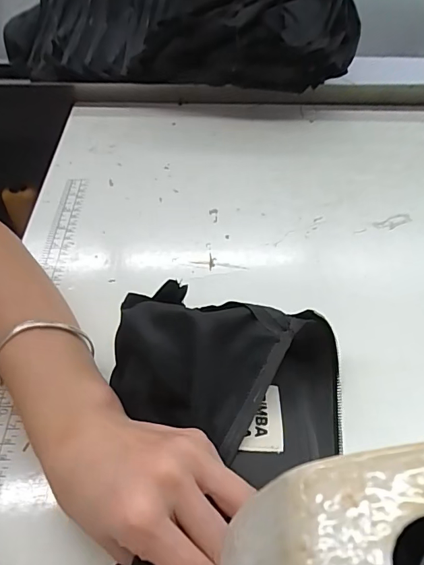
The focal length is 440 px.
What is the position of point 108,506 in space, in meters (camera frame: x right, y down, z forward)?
(-0.045, 0.098, 0.190)

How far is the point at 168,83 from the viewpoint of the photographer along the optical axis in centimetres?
54.1

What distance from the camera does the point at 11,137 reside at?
1.919ft

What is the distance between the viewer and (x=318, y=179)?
0.468 meters

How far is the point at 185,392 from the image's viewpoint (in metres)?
0.253

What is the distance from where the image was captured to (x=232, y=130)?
1.752 ft

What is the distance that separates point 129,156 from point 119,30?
26.8cm

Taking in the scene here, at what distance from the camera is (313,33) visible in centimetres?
48.3

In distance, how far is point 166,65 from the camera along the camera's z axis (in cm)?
52.6

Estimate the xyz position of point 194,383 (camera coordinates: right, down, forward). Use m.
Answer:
(-0.010, 0.058, 0.250)

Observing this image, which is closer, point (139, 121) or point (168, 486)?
point (168, 486)

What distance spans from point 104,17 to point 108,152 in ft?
0.940

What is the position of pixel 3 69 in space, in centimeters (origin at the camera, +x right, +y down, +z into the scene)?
(-31.3, -31.9, 69.3)

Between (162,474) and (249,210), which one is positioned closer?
(162,474)

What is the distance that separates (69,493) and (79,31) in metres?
0.589

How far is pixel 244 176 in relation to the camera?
1.496ft

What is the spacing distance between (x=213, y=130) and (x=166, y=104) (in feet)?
0.259

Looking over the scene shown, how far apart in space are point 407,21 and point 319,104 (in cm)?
43.4

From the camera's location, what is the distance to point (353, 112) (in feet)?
1.867

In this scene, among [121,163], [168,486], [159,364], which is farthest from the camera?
[121,163]

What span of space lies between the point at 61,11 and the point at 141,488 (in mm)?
738

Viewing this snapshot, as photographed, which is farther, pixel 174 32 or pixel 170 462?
pixel 174 32

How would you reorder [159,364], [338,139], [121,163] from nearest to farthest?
[159,364], [121,163], [338,139]
